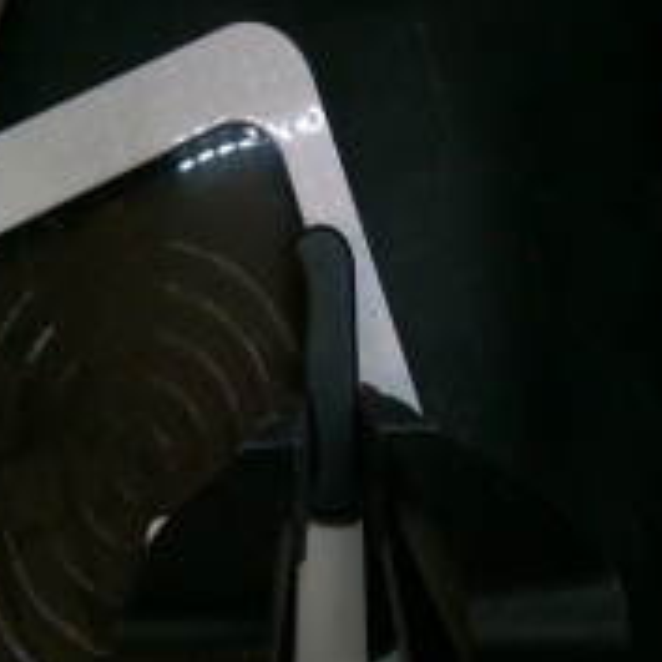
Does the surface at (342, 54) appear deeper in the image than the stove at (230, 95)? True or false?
true
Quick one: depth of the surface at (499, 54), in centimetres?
about 19.8 cm
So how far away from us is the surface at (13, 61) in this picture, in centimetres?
about 18.2 cm
